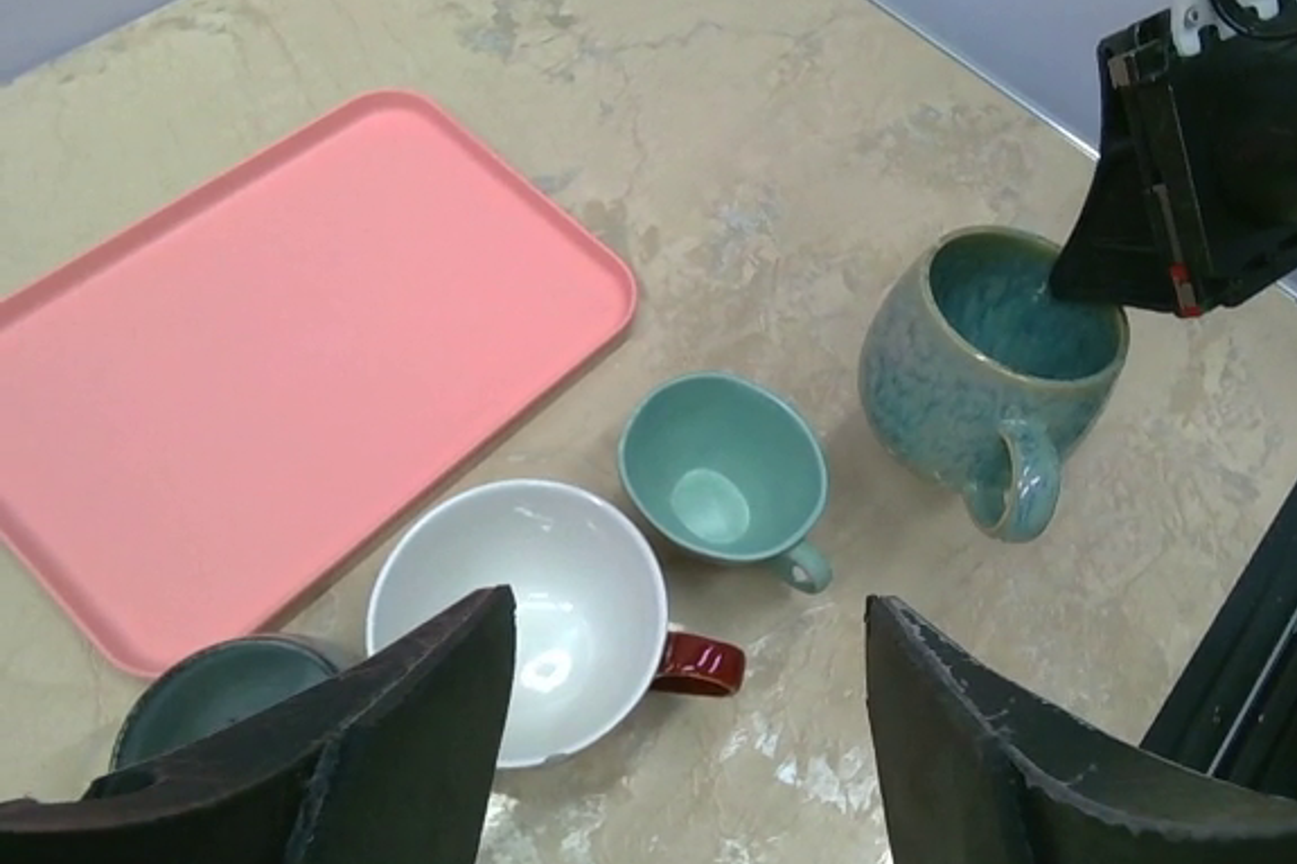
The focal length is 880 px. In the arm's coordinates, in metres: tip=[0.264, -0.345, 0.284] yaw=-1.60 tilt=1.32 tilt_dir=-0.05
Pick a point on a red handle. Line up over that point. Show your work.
Red handle: pixel (702, 664)
Spot straight below the gripper: (647, 799)
Gap right in the picture ≈ 0.018 m
Gap up in the picture ≈ 0.043 m
Picture right, in the arm's axes = (cos(yaw), sin(yaw)) = (cos(-1.60), sin(-1.60)) = (-0.029, -1.000)
Picture up, in the arm's axes = (-sin(yaw), cos(yaw)) = (1.000, -0.029)
Move = gap right × picture right + gap up × picture up = 0.018 × (-0.029, -1.000) + 0.043 × (1.000, -0.029) = (0.042, -0.019) m
Goal = tip + move = (0.264, -0.345) + (0.042, -0.019) = (0.306, -0.364) m
Length of the move = √(0.042² + (-0.019)²) = 0.046 m
Lined up before the move (within 0.02 m)? 0.046 ≥ 0.02, so no
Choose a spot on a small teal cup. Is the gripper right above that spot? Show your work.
Small teal cup: pixel (722, 470)
Spot straight below the gripper: (647, 799)
Gap right in the picture ≈ 0.030 m
Gap up in the picture ≈ 0.156 m
Picture right, in the arm's axes = (cos(yaw), sin(yaw)) = (cos(-1.60), sin(-1.60)) = (-0.029, -1.000)
Picture up, in the arm's axes = (-sin(yaw), cos(yaw)) = (1.000, -0.029)
Move = gap right × picture right + gap up × picture up = 0.030 × (-0.029, -1.000) + 0.156 × (1.000, -0.029) = (0.155, -0.035) m
Goal = tip + move = (0.264, -0.345) + (0.155, -0.035) = (0.419, -0.380) m
Length of the move = √(0.155² + (-0.035)²) = 0.159 m
Lined up (within 0.02 m)? 0.159 ≥ 0.02, so no
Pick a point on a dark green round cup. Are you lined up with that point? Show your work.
Dark green round cup: pixel (217, 698)
Spot straight below the gripper: (647, 799)
Gap right in the picture ≈ -0.163 m
Gap up in the picture ≈ 0.026 m
Picture right, in the arm's axes = (cos(yaw), sin(yaw)) = (cos(-1.60), sin(-1.60)) = (-0.029, -1.000)
Picture up, in the arm's axes = (-sin(yaw), cos(yaw)) = (1.000, -0.029)
Move = gap right × picture right + gap up × picture up = -0.163 × (-0.029, -1.000) + 0.026 × (1.000, -0.029) = (0.031, 0.162) m
Goal = tip + move = (0.264, -0.345) + (0.031, 0.162) = (0.295, -0.183) m
Length of the move = √(0.031² + 0.162²) = 0.165 m
Lined up (within 0.02 m)? 0.165 ≥ 0.02, so no
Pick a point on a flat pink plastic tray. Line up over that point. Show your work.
Flat pink plastic tray: pixel (292, 348)
Spot straight below the gripper: (647, 799)
Gap right in the picture ≈ -0.192 m
Gap up in the picture ≈ 0.213 m
Picture right, in the arm's axes = (cos(yaw), sin(yaw)) = (cos(-1.60), sin(-1.60)) = (-0.029, -1.000)
Picture up, in the arm's axes = (-sin(yaw), cos(yaw)) = (1.000, -0.029)
Move = gap right × picture right + gap up × picture up = -0.192 × (-0.029, -1.000) + 0.213 × (1.000, -0.029) = (0.219, 0.186) m
Goal = tip + move = (0.264, -0.345) + (0.219, 0.186) = (0.483, -0.159) m
Length of the move = √(0.219² + 0.186²) = 0.287 m
Lined up before the move (within 0.02 m)? 0.287 ≥ 0.02, so no
